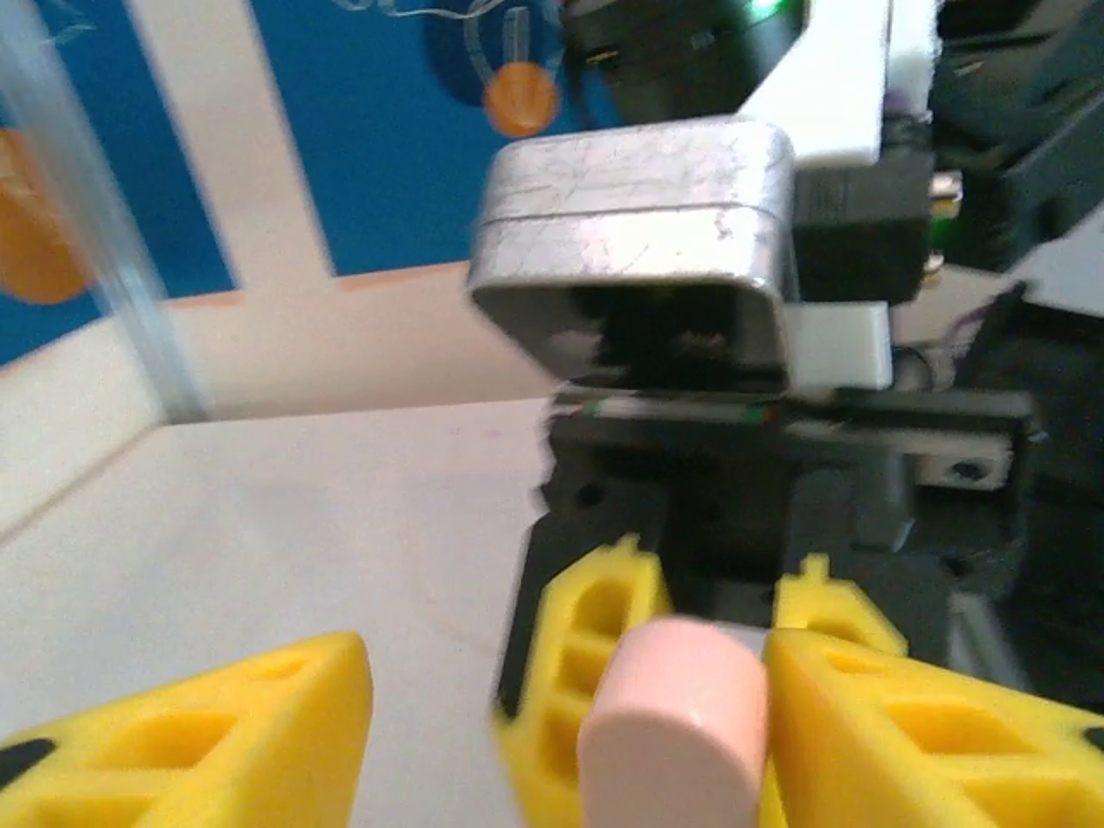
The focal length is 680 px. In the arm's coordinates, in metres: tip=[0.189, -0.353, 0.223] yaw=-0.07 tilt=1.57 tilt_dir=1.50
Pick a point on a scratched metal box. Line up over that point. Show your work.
Scratched metal box: pixel (630, 257)
Where the gripper would land: below the image
Gap right in the image ≈ 0.018 m
Gap up in the image ≈ 0.011 m
Image right, in the arm's axes = (cos(yaw), sin(yaw)) = (cos(-0.07), sin(-0.07)) = (0.998, -0.070)
Image up, in the arm's axes = (-sin(yaw), cos(yaw)) = (0.070, 0.998)
Move = gap right × image right + gap up × image up = 0.018 × (0.998, -0.070) + 0.011 × (0.070, 0.998) = (0.019, 0.010) m
Goal = tip + move = (0.189, -0.353) + (0.019, 0.010) = (0.208, -0.343) m
Length of the move = √(0.019² + 0.010²) = 0.021 m
Lined up before the move (within 0.02 m)? 0.021 ≥ 0.02, so no
